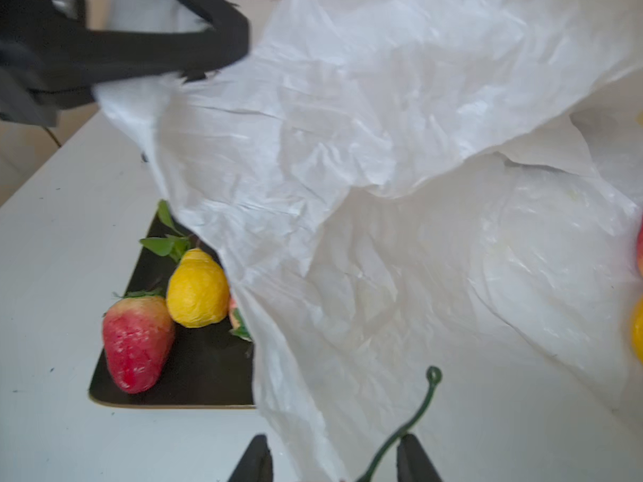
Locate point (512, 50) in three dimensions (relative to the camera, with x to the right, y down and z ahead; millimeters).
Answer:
(71, -66, 133)

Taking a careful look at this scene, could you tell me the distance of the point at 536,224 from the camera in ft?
0.994

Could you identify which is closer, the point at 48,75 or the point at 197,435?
the point at 48,75

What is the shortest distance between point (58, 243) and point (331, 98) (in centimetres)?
43.4

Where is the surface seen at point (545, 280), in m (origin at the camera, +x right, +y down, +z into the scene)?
(0.179, 0.030, 0.277)

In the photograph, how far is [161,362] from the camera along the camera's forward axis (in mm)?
292

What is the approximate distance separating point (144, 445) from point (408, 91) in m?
0.310

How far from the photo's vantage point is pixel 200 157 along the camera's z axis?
0.501 ft

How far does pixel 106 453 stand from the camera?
0.957 feet

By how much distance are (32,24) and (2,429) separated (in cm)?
36.9

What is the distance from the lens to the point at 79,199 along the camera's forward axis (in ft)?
1.561

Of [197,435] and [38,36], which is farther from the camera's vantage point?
[197,435]

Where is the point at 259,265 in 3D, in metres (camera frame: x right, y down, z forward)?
(-0.029, 0.011, 0.170)

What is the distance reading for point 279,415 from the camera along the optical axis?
0.163 meters

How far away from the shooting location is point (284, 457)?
0.842 ft

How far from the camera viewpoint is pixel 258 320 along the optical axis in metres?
0.169

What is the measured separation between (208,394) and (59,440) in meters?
0.146

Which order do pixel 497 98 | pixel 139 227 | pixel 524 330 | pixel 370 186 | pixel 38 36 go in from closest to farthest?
1. pixel 38 36
2. pixel 497 98
3. pixel 370 186
4. pixel 524 330
5. pixel 139 227

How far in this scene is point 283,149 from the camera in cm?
15.8

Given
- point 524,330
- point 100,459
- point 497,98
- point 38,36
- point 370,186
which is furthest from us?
point 100,459

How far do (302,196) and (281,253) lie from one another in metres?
0.028

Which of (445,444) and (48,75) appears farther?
(445,444)

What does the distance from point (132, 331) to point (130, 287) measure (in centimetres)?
8.3
